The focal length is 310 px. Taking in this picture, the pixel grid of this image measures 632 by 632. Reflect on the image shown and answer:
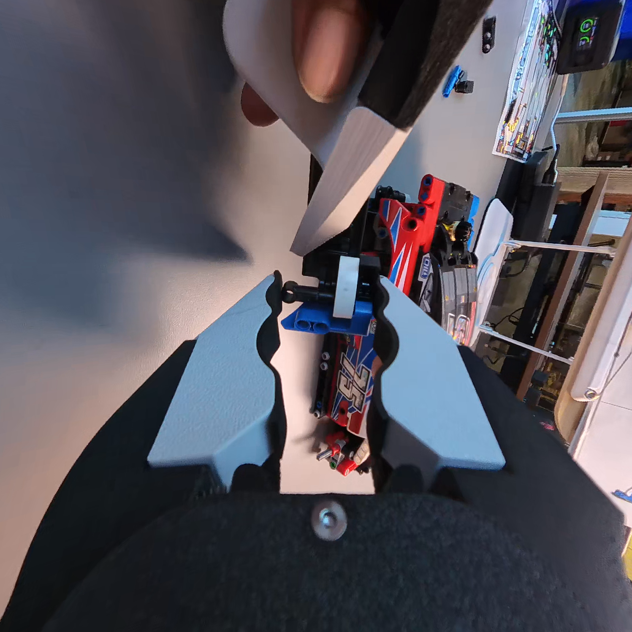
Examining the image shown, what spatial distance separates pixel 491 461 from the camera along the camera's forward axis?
0.201 ft

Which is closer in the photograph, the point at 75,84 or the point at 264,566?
the point at 264,566

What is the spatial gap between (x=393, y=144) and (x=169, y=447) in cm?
8.9

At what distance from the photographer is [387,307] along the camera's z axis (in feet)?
0.355

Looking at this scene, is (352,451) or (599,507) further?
(352,451)

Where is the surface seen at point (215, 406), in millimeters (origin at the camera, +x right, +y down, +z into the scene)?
(-23, 21, 75)

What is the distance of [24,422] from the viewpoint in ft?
0.357

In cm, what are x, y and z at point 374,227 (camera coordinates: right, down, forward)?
(3.5, -5.2, 17.6)

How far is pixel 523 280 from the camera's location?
342.7cm

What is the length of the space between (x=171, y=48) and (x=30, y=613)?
0.144m

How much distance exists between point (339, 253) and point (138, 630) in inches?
4.41

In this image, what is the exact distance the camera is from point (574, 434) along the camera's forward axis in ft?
1.176

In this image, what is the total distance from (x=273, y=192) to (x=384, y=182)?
0.097m

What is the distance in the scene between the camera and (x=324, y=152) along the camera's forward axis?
0.092 meters

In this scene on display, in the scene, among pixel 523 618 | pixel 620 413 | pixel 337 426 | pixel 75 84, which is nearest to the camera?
pixel 523 618

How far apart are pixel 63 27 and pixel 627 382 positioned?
0.513 meters

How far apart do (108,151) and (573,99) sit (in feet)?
17.773

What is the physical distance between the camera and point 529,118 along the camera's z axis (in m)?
0.385

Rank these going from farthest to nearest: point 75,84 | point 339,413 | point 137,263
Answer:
point 339,413
point 137,263
point 75,84

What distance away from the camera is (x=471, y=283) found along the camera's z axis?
216 mm

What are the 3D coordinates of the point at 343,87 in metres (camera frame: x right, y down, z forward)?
(0.008, -0.062, 0.081)

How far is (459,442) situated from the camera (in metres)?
0.065

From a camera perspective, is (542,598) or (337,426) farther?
(337,426)
